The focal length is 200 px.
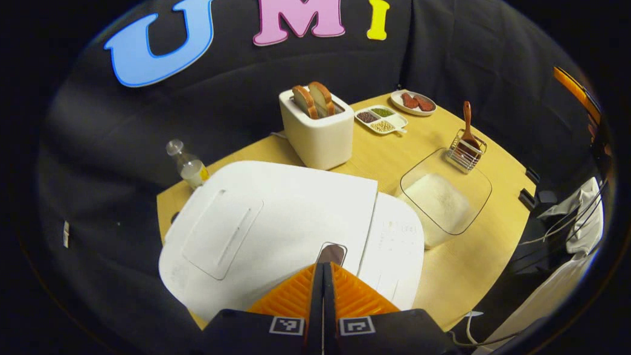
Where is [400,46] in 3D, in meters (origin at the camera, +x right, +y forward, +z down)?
(0.438, 0.721, -0.792)

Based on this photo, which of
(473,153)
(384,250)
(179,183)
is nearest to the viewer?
(384,250)

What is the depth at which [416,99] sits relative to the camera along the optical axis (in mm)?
695

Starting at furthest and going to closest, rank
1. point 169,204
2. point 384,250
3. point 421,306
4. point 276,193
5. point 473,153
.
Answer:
point 169,204
point 473,153
point 421,306
point 276,193
point 384,250

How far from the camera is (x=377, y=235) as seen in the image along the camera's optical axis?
0.512 ft

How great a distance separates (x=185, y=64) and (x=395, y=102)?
2.429 ft

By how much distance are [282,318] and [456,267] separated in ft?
1.448

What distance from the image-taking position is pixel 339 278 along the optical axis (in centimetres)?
11.2

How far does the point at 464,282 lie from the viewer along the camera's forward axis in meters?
0.275

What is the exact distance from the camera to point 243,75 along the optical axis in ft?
1.505

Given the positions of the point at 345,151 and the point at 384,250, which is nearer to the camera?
the point at 384,250

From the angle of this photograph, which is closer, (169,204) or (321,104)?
(321,104)

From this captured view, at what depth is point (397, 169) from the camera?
485 mm

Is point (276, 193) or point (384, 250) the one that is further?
point (276, 193)

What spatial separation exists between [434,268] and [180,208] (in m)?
0.674

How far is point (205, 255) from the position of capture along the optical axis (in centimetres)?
14.0

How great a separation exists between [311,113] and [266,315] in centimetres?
38.9

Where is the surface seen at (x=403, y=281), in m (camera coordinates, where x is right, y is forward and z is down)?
(0.074, 0.129, 0.099)

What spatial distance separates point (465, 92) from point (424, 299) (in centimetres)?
120.1

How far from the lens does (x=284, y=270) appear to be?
13.4 cm

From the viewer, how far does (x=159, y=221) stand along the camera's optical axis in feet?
1.396

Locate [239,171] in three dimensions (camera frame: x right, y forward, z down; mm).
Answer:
(-87, 209, -8)

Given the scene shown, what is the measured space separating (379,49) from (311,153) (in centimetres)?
72.0
